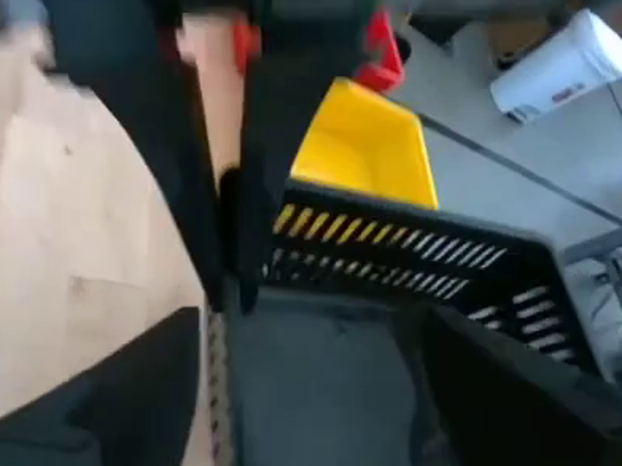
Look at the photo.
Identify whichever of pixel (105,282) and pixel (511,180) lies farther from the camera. pixel (511,180)
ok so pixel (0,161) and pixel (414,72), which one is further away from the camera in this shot pixel (414,72)
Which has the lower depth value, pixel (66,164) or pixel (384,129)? pixel (66,164)
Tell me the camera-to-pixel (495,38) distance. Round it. 341cm
